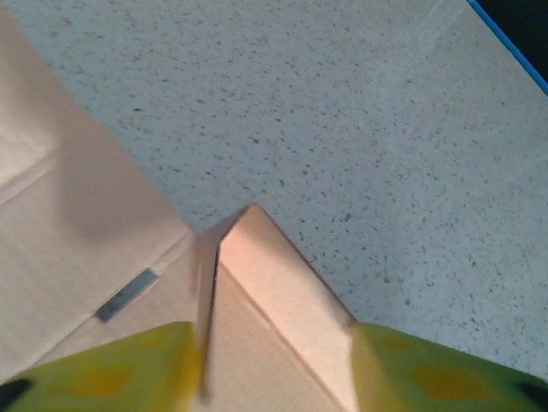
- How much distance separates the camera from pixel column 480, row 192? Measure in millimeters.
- 314 mm.
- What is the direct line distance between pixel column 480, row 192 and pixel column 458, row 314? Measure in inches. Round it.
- 5 in.
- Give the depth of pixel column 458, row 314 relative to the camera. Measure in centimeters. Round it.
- 24 cm.
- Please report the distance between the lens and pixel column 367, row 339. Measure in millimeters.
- 86 mm.
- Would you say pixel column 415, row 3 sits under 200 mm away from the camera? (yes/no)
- No.
